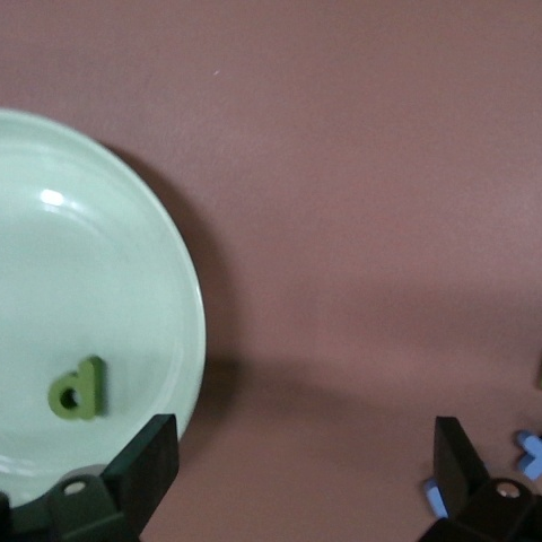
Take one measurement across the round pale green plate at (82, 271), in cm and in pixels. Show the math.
True span ≈ 16.4 cm
Edge pixels: (86, 138), (86, 465)
Apparent span = 465 − 138 = 327 px
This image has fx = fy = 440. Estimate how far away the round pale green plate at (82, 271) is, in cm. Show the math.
Depth = focal length × true span / apparent span = 440 × 16.4 / 327 = 22.1 cm
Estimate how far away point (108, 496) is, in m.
0.102
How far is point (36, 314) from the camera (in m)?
0.224
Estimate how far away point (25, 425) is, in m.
0.229
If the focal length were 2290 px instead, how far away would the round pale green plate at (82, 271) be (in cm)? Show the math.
Depth = focal length × true span / apparent span = 2290 × 16.4 / 327 = 114.9 cm
